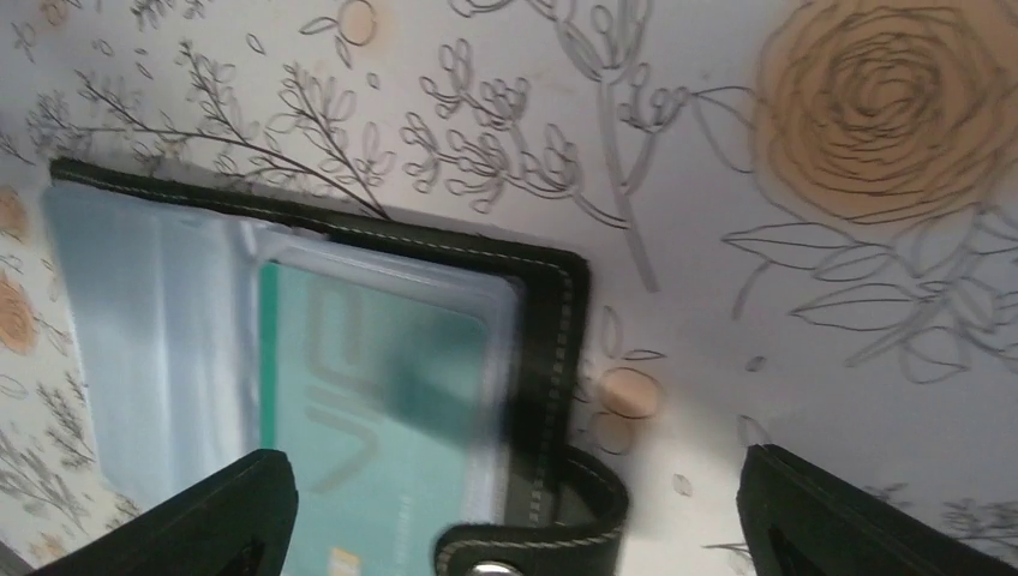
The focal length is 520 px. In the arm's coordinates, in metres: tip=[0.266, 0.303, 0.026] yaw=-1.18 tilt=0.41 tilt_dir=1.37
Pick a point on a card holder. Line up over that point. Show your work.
Card holder: pixel (563, 501)
Where the gripper would land: (542, 445)
Offset right in the image ≈ 0.003 m
Offset up in the image ≈ -0.014 m
Image right, in the arm's axes = (cos(yaw), sin(yaw)) = (cos(-1.18), sin(-1.18)) = (0.381, -0.925)
Image up, in the arm's axes = (-sin(yaw), cos(yaw)) = (0.925, 0.381)
Move = offset right * image right + offset up * image up = 0.003 * (0.381, -0.925) + (-0.014) * (0.925, 0.381) = (-0.012, -0.008) m
Target = tip + move = (0.266, 0.303) + (-0.012, -0.008) = (0.254, 0.295) m
Length of the move = sqrt((-0.012)^2 + (-0.008)^2) = 0.014 m
Lined up before the move (within 0.02 m)? 0.014 < 0.02, so yes
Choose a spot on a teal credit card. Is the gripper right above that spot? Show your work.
Teal credit card: pixel (372, 354)
Where the gripper would land: (542, 445)
Offset right in the image ≈ -0.037 m
Offset up in the image ≈ 0.017 m
Image right, in the arm's axes = (cos(yaw), sin(yaw)) = (cos(-1.18), sin(-1.18)) = (0.381, -0.925)
Image up, in the arm's axes = (-sin(yaw), cos(yaw)) = (0.925, 0.381)
Move = offset right * image right + offset up * image up = -0.037 * (0.381, -0.925) + 0.017 * (0.925, 0.381) = (0.002, 0.041) m
Target = tip + move = (0.266, 0.303) + (0.002, 0.041) = (0.268, 0.344) m
Length of the move = sqrt(0.002^2 + 0.041^2) = 0.041 m
Lined up (within 0.02 m)? 0.041 >= 0.02, so no
